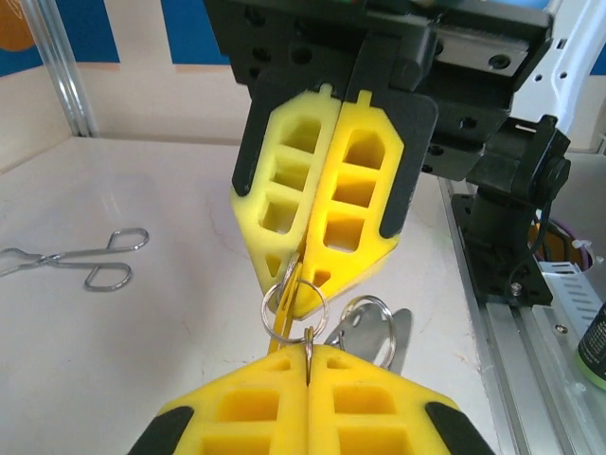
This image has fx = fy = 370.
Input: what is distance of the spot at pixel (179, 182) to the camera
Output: 577 mm
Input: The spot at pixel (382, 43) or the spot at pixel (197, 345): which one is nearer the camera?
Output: the spot at pixel (382, 43)
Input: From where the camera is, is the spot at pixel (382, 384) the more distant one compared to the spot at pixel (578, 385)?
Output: no
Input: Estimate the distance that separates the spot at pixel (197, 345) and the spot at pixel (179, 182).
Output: 321 mm
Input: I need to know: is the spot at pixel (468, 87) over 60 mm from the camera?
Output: yes
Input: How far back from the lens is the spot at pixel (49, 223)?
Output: 489 mm
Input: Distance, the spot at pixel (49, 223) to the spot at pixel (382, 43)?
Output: 530 mm
